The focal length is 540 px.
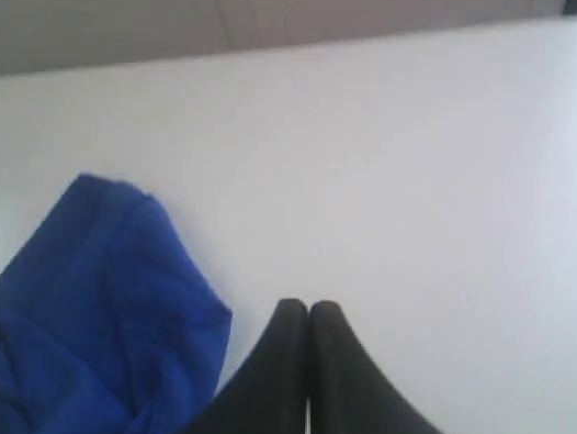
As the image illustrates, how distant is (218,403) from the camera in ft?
0.26

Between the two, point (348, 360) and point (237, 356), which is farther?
point (237, 356)

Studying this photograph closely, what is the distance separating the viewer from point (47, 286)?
1.497 feet

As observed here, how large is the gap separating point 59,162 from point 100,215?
0.13 metres

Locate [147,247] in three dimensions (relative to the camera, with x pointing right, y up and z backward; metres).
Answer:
(-0.117, -0.025, -0.456)

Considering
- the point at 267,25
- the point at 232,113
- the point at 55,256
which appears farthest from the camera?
the point at 267,25

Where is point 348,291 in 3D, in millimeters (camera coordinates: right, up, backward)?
(44, -55, -402)

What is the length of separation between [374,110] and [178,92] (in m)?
0.23

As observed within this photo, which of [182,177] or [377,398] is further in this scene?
[182,177]

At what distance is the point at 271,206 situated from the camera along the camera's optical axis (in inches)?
18.69

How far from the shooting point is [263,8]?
0.86 m

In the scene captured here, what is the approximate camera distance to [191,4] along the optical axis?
852mm

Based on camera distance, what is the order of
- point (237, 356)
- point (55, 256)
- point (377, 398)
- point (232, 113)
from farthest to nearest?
point (232, 113), point (55, 256), point (237, 356), point (377, 398)

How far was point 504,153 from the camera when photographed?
1.508 ft

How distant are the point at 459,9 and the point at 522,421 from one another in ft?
2.46

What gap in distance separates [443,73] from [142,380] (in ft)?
1.32

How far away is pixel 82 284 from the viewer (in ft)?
1.47

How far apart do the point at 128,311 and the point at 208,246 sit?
80mm

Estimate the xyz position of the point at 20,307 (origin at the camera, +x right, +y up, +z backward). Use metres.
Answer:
(-0.216, -0.072, -0.451)

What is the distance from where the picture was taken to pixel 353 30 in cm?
90.5

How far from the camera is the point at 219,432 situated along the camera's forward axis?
70mm

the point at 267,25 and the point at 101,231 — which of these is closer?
the point at 101,231

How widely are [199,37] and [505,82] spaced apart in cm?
54.9
